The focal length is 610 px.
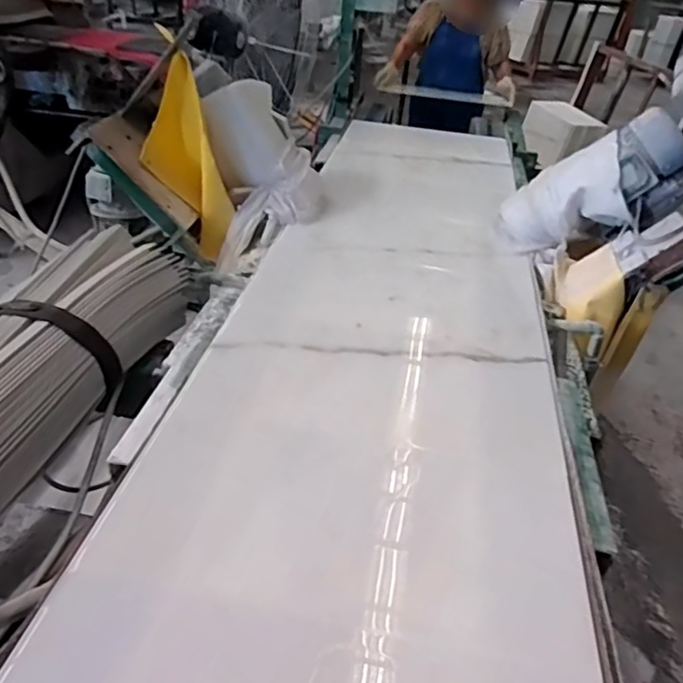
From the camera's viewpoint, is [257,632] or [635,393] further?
[635,393]

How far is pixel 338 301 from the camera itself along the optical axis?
4.188 feet

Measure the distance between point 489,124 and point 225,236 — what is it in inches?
60.52

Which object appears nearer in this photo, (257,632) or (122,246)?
(257,632)

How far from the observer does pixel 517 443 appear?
39.25 inches

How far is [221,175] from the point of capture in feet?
4.90

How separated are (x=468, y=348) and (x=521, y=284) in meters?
0.29

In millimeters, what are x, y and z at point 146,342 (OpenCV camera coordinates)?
(-394, 3, 1240)

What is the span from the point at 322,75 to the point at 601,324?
1.66 m

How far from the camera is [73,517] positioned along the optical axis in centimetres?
106.1

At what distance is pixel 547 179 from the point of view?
1.55 meters

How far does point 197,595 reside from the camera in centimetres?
68.9

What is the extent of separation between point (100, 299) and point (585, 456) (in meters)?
0.90

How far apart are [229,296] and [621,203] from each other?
0.91 metres

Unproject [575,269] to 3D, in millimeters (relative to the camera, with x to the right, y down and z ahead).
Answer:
(570, -173, 1489)

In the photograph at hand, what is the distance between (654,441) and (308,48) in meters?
1.92

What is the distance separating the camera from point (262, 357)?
1045 mm

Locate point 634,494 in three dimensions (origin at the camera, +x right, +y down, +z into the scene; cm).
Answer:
(92.5, 48.6, 190.3)

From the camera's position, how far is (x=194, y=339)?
1.12 metres

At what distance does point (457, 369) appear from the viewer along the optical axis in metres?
1.12

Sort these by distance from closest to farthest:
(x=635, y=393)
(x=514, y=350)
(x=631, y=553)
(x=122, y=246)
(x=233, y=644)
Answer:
(x=233, y=644) → (x=514, y=350) → (x=122, y=246) → (x=631, y=553) → (x=635, y=393)

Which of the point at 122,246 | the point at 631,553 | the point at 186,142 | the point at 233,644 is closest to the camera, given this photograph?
the point at 233,644

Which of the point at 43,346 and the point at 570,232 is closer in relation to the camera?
the point at 43,346
